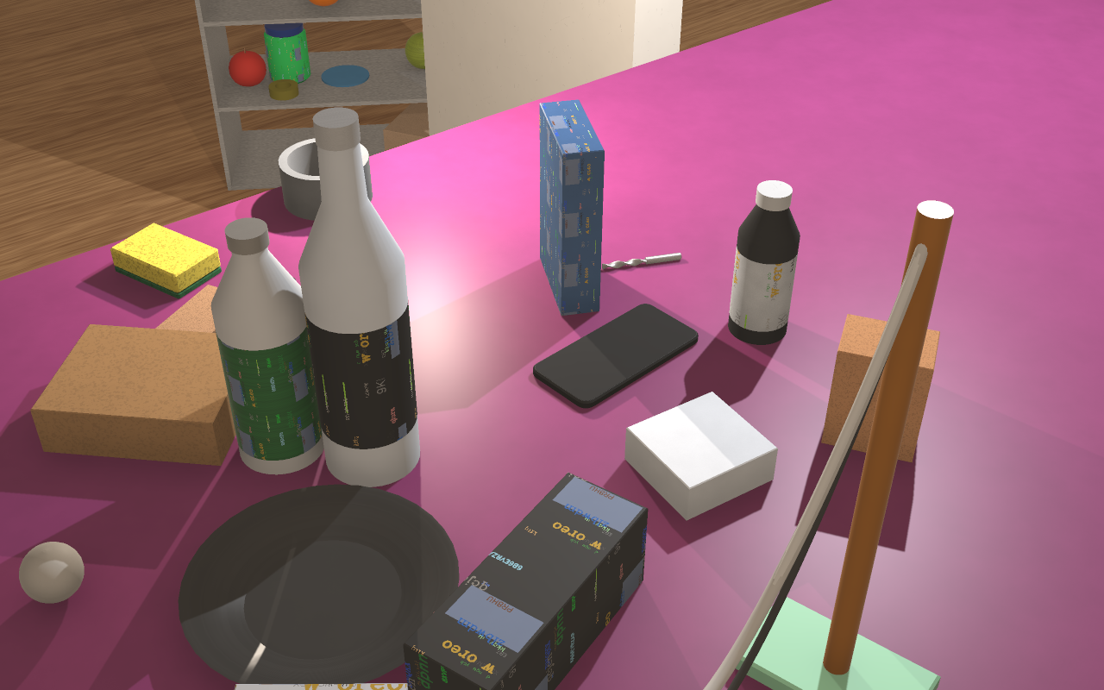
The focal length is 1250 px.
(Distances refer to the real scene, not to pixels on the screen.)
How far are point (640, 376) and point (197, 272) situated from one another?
0.44m

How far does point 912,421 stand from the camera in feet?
3.23

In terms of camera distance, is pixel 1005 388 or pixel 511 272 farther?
pixel 511 272

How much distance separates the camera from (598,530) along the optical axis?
845 millimetres

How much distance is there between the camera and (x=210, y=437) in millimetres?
984

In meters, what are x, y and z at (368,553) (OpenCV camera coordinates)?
(-0.135, 0.153, 0.922)

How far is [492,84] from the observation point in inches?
86.27

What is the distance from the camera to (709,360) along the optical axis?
1115 mm

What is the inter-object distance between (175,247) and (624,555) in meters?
0.59

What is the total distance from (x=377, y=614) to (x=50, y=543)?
9.25 inches

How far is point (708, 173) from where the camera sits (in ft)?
4.54

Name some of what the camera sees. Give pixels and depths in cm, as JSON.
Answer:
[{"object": "plate", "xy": [316, 586], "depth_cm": 89.6}]

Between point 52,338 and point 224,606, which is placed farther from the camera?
point 52,338

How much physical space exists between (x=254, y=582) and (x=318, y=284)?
220mm

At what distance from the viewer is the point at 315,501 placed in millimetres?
947

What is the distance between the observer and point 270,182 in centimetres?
260.3

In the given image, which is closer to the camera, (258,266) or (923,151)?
(258,266)

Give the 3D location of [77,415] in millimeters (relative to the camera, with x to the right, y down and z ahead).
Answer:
(-374, 55, 985)
